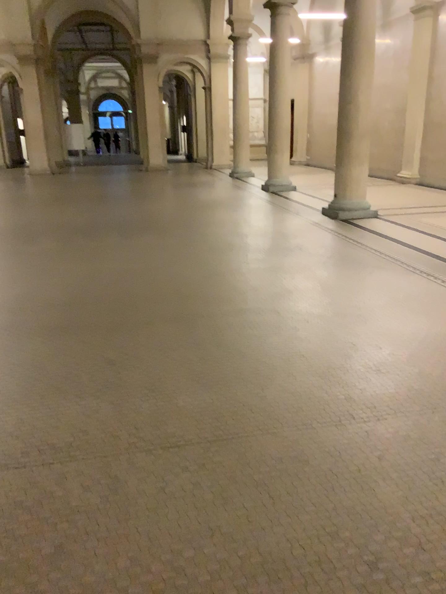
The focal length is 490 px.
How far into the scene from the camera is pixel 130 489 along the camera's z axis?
6.93ft

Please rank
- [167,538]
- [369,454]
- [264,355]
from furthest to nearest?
[264,355], [369,454], [167,538]

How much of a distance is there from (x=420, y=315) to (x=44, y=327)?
3.02 m

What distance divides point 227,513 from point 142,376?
4.24 feet

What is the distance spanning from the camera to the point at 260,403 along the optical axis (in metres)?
2.76

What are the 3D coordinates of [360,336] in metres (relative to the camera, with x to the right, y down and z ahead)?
(1.01, 0.34, 3.62)

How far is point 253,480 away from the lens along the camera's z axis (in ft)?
7.09

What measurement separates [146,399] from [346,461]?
45.9 inches

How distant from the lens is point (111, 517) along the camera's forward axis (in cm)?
196

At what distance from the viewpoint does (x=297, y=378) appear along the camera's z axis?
9.94 ft

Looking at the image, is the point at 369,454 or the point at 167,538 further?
the point at 369,454

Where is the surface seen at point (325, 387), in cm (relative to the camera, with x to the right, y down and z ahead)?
(61, 57, 291)

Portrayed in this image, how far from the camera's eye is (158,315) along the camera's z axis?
4105 mm

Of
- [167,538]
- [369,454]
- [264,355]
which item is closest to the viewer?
[167,538]

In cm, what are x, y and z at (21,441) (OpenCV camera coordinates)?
(-100, 75, 246)

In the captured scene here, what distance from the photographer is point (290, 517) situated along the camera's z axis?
1.95m

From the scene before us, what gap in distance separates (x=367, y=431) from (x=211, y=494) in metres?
0.89

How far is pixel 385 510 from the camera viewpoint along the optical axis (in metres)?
1.97

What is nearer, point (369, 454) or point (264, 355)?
point (369, 454)

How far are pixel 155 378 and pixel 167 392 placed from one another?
20cm

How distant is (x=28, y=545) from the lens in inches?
72.6

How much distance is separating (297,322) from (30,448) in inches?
86.3
